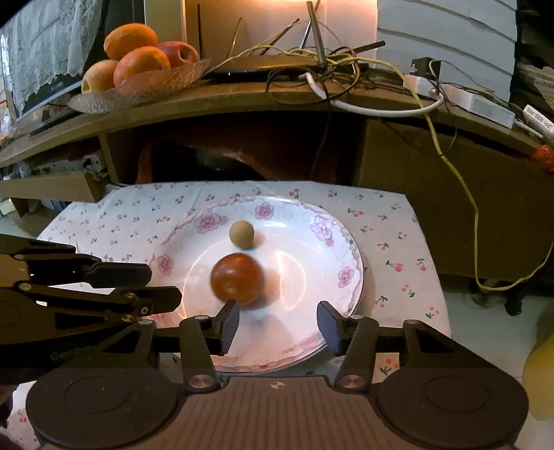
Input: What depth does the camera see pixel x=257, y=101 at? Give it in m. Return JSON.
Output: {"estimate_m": 0.264}
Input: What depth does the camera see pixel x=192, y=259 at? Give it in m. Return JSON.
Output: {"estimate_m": 0.237}
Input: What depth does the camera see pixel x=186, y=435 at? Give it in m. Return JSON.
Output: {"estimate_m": 0.036}
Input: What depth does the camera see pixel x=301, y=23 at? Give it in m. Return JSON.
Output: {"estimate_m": 0.450}
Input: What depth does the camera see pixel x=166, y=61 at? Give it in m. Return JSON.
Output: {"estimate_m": 0.258}
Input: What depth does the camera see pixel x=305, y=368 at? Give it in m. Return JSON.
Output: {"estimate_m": 0.167}
